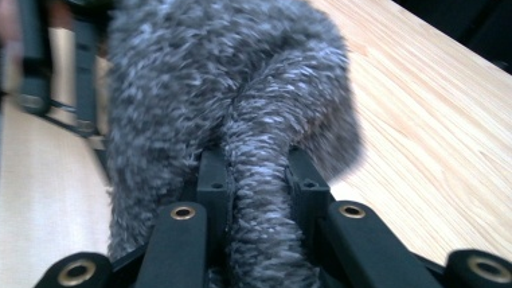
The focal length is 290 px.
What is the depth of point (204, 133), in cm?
9.4
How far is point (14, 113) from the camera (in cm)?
25.1
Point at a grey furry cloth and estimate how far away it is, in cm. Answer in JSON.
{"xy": [227, 58], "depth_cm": 9.1}
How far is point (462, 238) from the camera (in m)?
0.23
